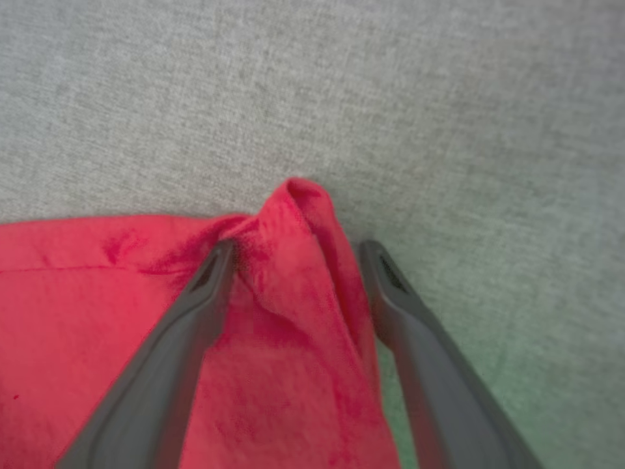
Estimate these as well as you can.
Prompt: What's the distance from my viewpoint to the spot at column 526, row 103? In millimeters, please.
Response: 84 mm

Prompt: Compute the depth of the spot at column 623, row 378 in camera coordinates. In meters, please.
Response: 0.092 m

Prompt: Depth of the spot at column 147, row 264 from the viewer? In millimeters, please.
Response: 97 mm

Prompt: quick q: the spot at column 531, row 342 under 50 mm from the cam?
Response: No

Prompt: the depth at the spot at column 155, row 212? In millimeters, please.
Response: 97 mm

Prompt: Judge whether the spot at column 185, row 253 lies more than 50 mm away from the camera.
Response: Yes

